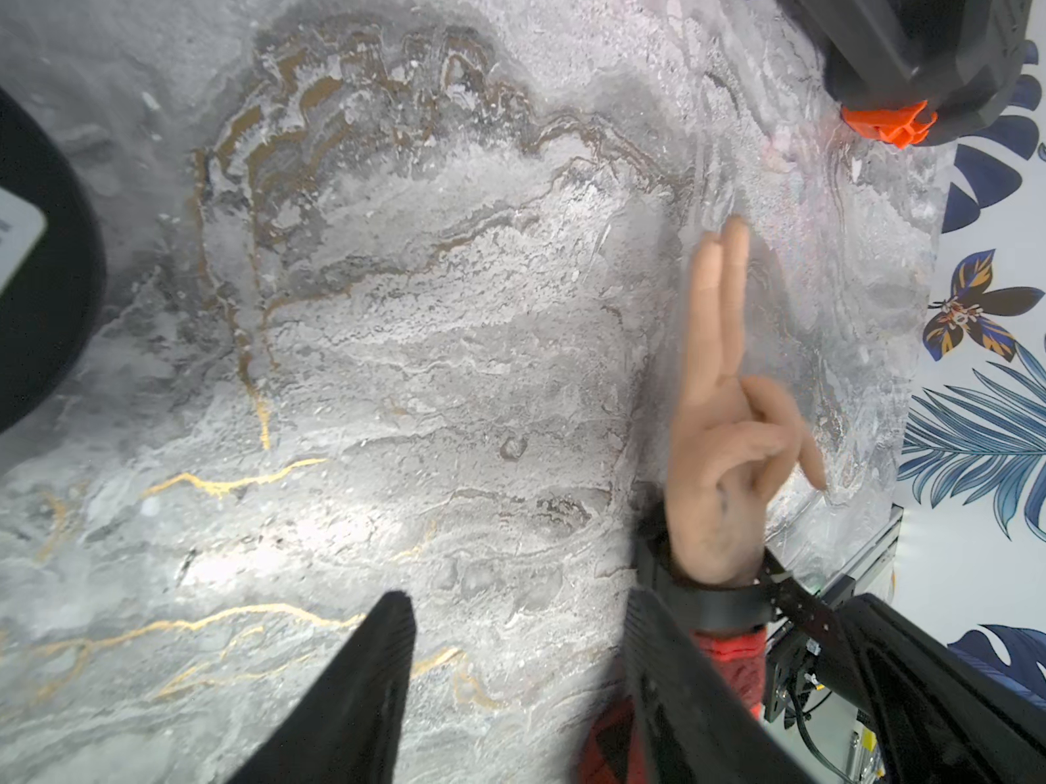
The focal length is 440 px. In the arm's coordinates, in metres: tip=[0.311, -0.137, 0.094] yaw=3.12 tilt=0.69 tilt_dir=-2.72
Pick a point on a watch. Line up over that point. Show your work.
Watch: at (709, 610)
Going straight down, the gripper lands at: (384, 480)
Error right in the picture ≈ 0.151 m
Error up in the picture ≈ -0.094 m
Picture right, in the arm's axes = (cos(yaw), sin(yaw)) = (cos(3.12), sin(3.12)) = (-1.000, 0.022)
Picture up, in the arm's axes = (-sin(yaw), cos(yaw)) = (-0.022, -1.000)
Move = error right × picture right + error up × picture up = 0.151 × (-1.000, 0.022) + (-0.094) × (-0.022, -1.000) = (-0.149, 0.097) m
New position = tip + move = (0.311, -0.137) + (-0.149, 0.097) = (0.162, -0.040) m
Length of the move = √((-0.149)² + 0.097²) = 0.178 m
Lined up to begin with (within 0.02 m)? 0.178 ≥ 0.02, so no
